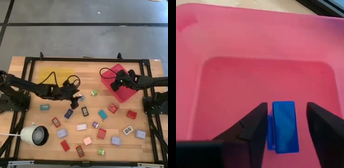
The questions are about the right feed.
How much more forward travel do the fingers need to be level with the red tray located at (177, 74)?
0.03 metres.

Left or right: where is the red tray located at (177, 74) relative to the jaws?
Left.

